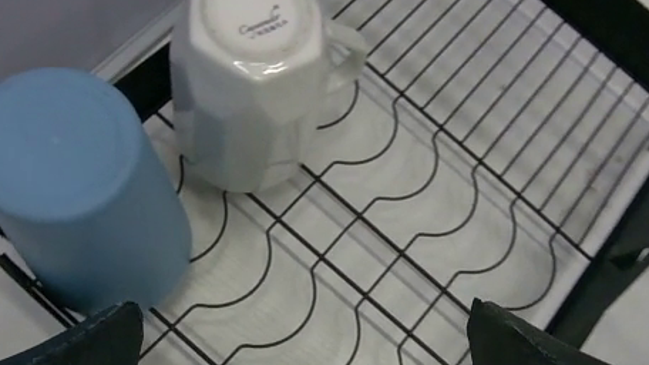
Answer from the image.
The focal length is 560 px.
Q1. After turning this image a quarter turn clockwise, is the light blue cup above or below the white mug?
[A] above
[B] below
A1. A

Q2. After a horizontal mirror of the image, is the light blue cup found to the right or left of the white mug?
[A] left
[B] right
A2. B

Q3. Tapping the dish rack near (507, 157) on its left edge sends it which way, toward the centre or away from the centre of the image?
[A] toward the centre
[B] away from the centre
A3. B

Q4. If something struck the dish rack near (507, 157) on its left as seen in the photo, would the dish rack near (507, 157) move toward the edge or the middle of the frame?
[A] the middle
[B] the edge
A4. B

